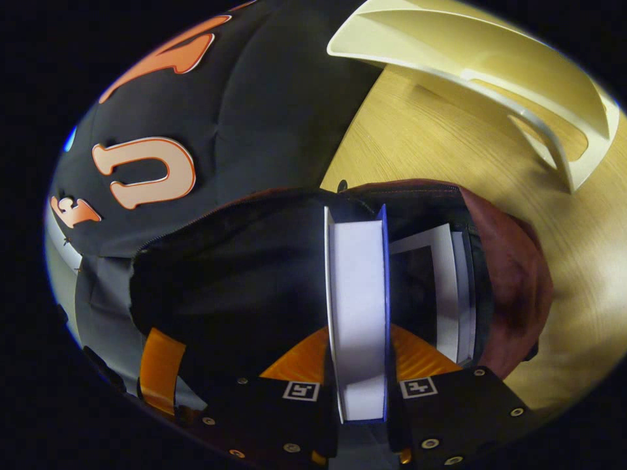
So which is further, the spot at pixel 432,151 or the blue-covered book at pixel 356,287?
spot at pixel 432,151
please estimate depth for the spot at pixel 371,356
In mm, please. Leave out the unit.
100
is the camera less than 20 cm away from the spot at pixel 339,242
yes
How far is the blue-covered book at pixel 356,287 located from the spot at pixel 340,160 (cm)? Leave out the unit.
49.6
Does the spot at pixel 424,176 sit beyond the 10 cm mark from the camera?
yes
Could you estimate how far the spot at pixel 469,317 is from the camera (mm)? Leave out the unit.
150
